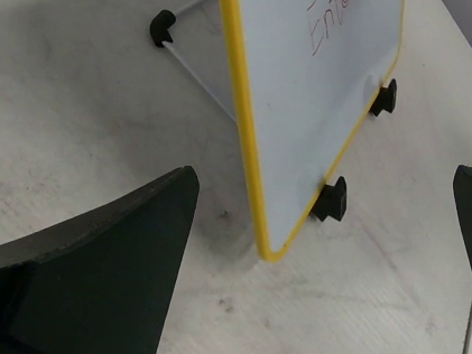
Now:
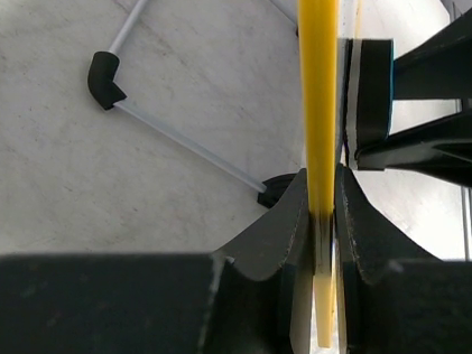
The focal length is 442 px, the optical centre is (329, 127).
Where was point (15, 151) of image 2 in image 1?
[92, 46]
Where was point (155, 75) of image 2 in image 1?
[201, 42]
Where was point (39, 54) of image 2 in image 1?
[127, 2]
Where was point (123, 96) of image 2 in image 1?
[172, 42]
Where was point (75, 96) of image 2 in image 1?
[141, 33]
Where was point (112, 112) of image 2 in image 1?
[162, 51]
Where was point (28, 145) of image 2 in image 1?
[101, 46]
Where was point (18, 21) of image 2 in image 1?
out of view
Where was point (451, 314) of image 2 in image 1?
on the gripper
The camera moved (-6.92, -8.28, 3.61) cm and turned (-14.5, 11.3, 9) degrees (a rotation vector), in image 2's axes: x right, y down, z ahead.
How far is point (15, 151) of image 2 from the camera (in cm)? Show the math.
In image 1: (92, 46)
Lens distortion: too large to triangulate
Depth by eye ~ 15.5 cm
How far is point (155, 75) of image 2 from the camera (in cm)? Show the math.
In image 1: (201, 42)
Lens distortion: small
With the camera's turn undone = (201, 42) rotated by (14.5, -11.3, -9) degrees = (59, -63)
Shift in y = -63 - 75 = -138 px
Pixels from centre = -63 - 127 = -190 px
Depth = (focal length * move down - pixels from centre * move ahead) / shift = (442 * (-8.28) - (-190) * 3.61) / (-138) = (-3659.76 - (-685.9)) / (-138) = -2973.86 / (-138) = 21.5 cm
